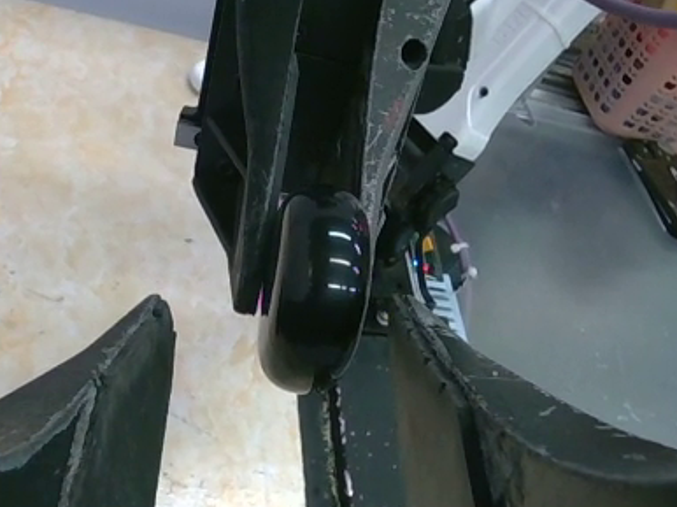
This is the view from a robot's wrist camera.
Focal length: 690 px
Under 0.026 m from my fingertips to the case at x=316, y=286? yes
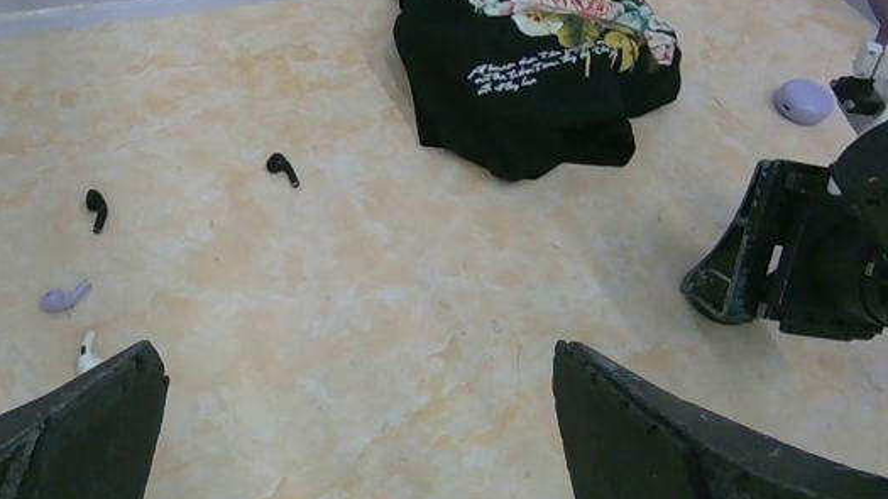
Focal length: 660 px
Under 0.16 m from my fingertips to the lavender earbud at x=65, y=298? no
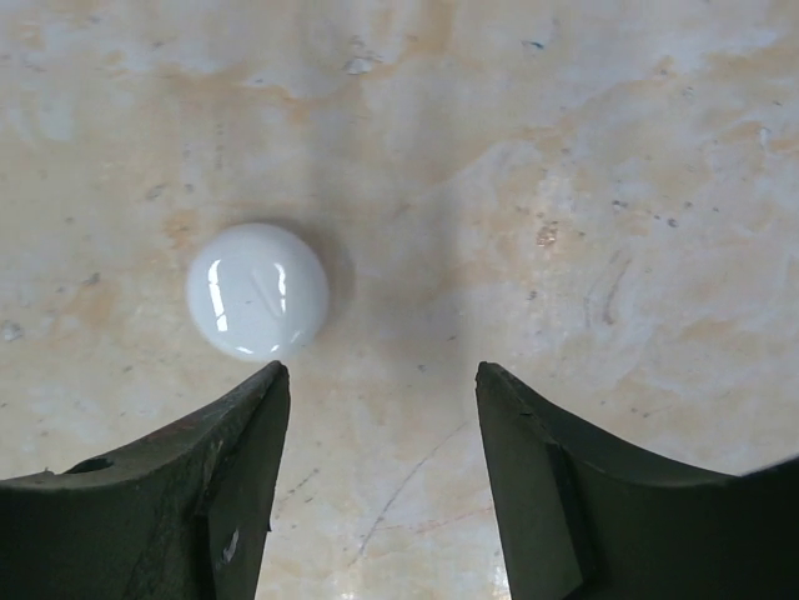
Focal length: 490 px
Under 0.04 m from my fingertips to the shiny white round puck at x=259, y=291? no
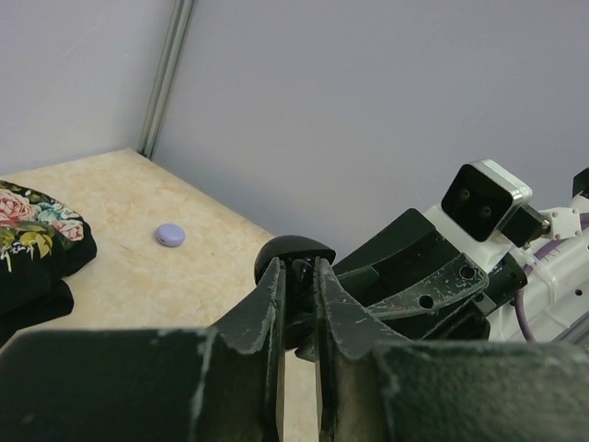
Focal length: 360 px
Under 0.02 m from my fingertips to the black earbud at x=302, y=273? yes
